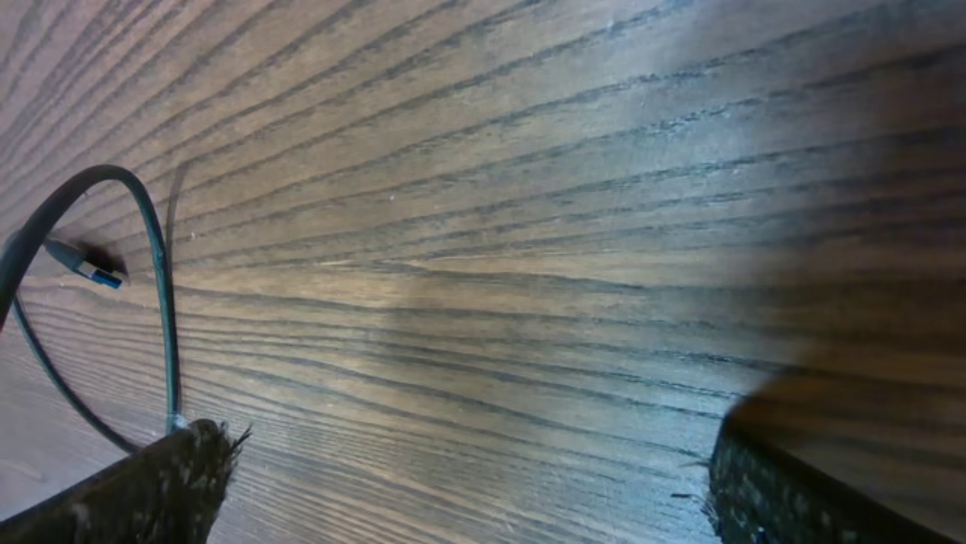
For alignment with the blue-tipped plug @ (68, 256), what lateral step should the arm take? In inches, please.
left: 7.1 inches
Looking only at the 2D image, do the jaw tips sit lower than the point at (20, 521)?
no
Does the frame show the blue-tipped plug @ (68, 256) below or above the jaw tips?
above
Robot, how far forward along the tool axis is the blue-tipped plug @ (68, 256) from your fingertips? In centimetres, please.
roughly 12.1 centimetres
